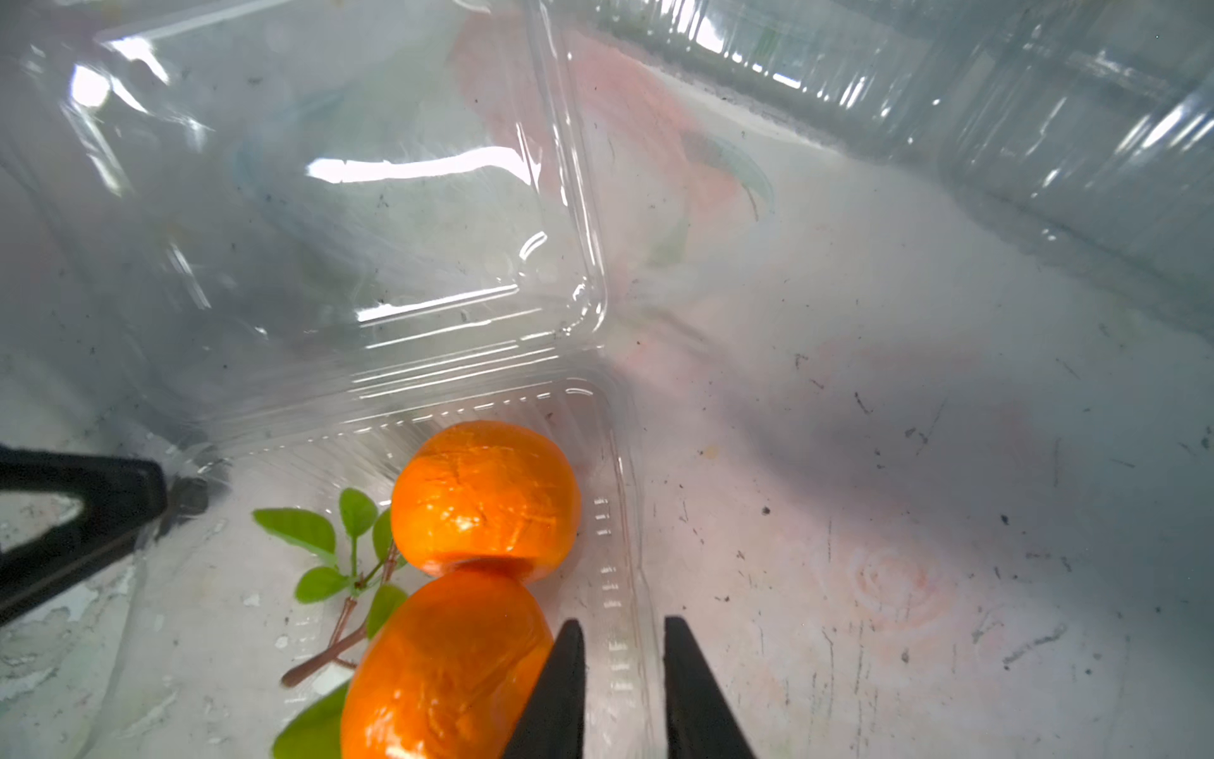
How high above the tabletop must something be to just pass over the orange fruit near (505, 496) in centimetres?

Approx. 5.7 cm

